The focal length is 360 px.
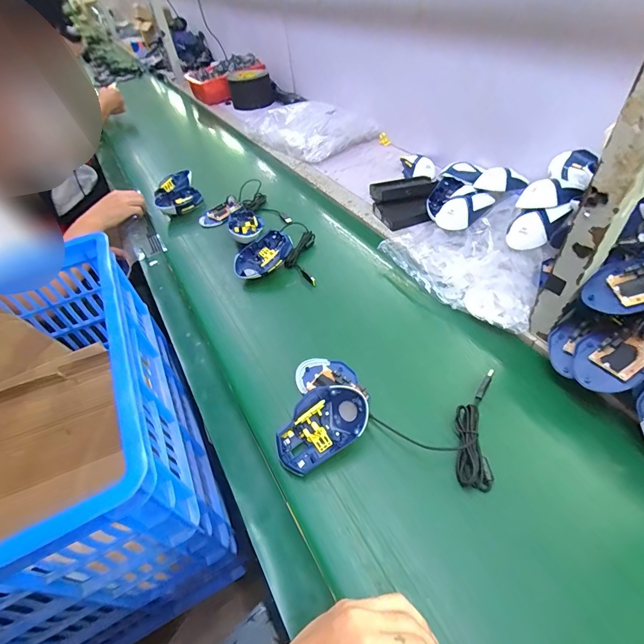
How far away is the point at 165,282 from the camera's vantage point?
717 mm

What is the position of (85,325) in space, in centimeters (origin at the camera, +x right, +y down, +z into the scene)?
(-43.5, 0.6, 66.7)

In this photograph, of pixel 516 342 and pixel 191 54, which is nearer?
pixel 516 342

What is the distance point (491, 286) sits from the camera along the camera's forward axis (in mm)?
571

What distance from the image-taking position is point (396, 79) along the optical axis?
1.195 metres

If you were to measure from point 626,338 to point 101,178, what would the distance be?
1.654 meters

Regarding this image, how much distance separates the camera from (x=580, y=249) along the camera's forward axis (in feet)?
1.376

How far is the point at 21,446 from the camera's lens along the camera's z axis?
61.4cm

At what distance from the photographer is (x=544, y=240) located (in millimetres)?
571

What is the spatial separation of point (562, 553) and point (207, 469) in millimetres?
505

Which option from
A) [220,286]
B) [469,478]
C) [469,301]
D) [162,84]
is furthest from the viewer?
[162,84]

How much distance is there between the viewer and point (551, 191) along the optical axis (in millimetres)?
571

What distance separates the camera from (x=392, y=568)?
1.199 feet

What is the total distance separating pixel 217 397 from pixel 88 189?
131.0cm

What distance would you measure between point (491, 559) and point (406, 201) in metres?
0.651

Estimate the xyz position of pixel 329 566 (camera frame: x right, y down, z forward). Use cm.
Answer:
(0.8, 25.0, 37.2)

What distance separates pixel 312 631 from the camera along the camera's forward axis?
31.0 cm

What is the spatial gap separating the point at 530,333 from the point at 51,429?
0.795 metres

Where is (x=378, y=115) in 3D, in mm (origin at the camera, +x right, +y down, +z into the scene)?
(209, -766, 1346)

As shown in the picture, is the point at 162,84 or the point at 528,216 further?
the point at 162,84

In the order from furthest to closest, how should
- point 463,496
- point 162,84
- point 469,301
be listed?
point 162,84, point 469,301, point 463,496

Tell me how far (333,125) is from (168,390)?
826 mm

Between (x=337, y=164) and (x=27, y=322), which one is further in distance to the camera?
(x=337, y=164)
